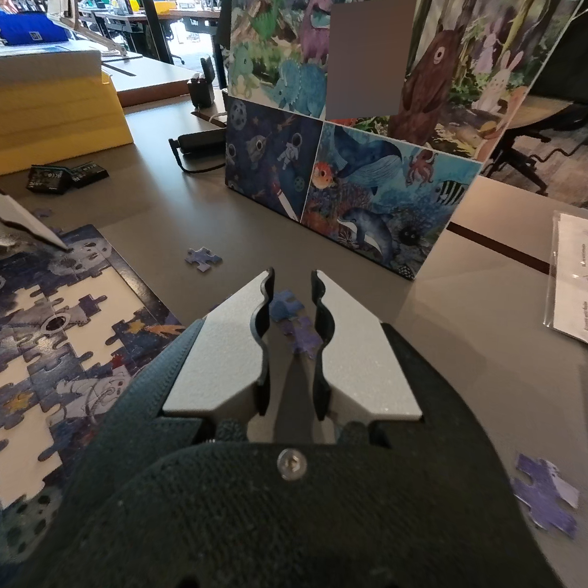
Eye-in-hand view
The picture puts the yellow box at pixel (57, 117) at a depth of 39cm.
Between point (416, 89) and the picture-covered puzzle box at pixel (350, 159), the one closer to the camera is point (416, 89).
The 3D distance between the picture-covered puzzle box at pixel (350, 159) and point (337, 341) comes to 23cm.
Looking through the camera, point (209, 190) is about 37cm away.
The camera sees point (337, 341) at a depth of 8cm.
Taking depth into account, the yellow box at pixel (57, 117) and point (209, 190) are 28cm apart.
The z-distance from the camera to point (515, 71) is 16cm.
